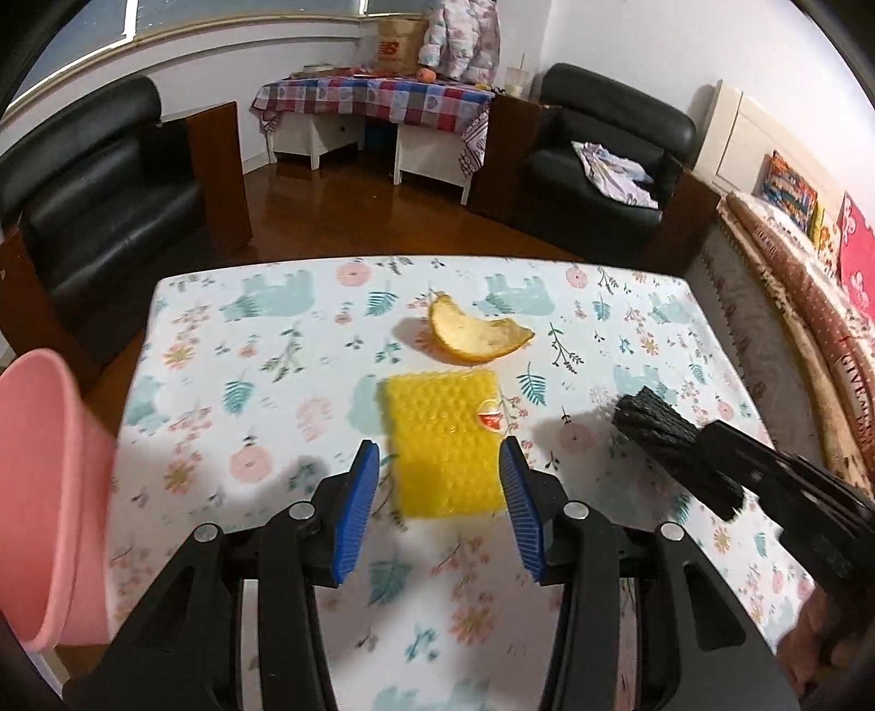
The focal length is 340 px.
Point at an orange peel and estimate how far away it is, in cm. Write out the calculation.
Position in the image: (476, 337)
Edges: (427, 318), (514, 351)
Apparent span = √((514 - 427)² + (351 - 318)²) = 93 px
True span ≈ 5.6 cm
Depth = focal length × true span / apparent span = 340 × 5.6 / 93 = 20.5 cm
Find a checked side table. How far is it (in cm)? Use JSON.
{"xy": [378, 99], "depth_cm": 111.9}
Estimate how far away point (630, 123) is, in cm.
110.0
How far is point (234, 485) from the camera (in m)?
0.140
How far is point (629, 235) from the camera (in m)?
1.028
